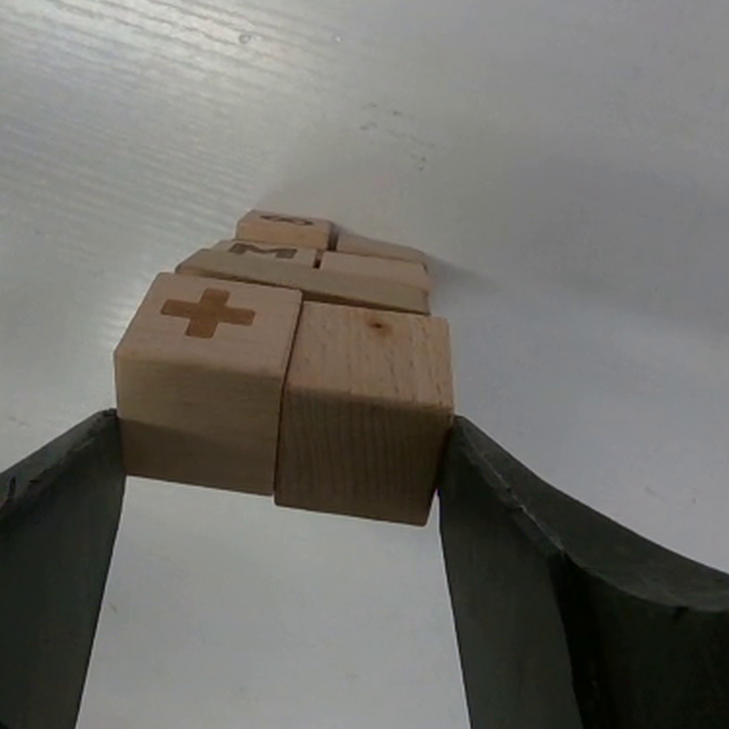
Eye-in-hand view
1. If both were the same real size, which would look smaller in the photo: the tan wood cube seen at (259,226) or the cross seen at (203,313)?
the tan wood cube
2. Between saying the cross is on the photo's right and saying it is on the photo's left, which is accurate, the second or the first?
the second
3. A crop window starts centred on the image; to move it farther from the cross, should it slide right or left?
right
4. Looking from the bottom of the picture upward, is the tan wood cube seen at (259,226) seen earlier than the block seen at (203,352)?
no
5. If I tell someone to run a cable straight from the camera to one object, which needs less cable, the tan wood cube seen at (259,226) or the cross?
the cross
